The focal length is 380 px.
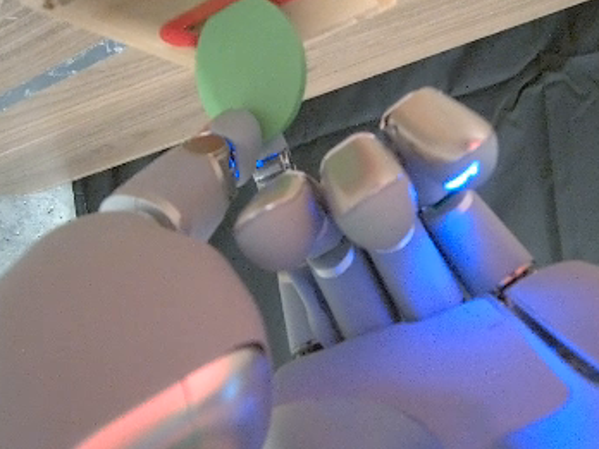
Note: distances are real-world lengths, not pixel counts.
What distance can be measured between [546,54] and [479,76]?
0.08 m

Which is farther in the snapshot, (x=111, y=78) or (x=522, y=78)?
(x=522, y=78)

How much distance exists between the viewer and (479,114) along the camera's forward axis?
0.46 metres

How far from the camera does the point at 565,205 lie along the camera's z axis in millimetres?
435

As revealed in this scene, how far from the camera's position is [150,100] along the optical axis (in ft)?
1.44

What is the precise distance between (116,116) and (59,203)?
1.395 ft

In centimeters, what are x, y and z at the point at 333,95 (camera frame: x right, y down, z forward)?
(4.8, -16.1, 52.0)

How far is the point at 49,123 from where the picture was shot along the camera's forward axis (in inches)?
17.60

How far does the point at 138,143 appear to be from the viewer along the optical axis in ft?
1.91

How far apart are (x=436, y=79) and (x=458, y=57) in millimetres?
35

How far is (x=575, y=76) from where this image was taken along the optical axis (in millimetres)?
415

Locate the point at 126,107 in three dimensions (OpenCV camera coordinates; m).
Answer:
(-0.186, -0.118, 0.442)

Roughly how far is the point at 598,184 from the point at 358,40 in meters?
0.32

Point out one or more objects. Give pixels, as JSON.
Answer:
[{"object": "green coin", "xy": [252, 61]}]

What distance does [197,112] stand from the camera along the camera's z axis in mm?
500

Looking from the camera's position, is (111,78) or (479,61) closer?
(111,78)

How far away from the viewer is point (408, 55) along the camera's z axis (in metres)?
0.45

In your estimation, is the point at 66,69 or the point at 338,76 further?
the point at 338,76
